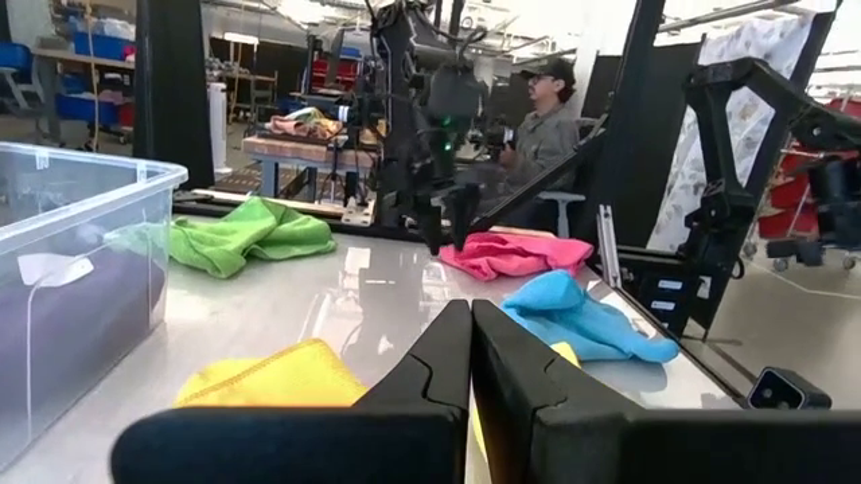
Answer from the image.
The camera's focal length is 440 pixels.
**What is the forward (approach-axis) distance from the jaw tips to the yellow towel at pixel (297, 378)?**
Roughly 15.2 cm

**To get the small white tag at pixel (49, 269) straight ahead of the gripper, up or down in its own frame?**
Down

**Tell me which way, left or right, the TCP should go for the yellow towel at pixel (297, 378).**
Left

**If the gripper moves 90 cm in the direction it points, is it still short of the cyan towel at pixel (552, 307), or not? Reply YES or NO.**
NO

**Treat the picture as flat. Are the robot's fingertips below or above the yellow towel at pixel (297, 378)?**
Above

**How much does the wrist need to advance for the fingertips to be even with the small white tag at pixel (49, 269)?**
Roughly 14.4 cm

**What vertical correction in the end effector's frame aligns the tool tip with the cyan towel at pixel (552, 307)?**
18.0 cm down

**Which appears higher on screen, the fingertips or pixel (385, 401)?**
The fingertips

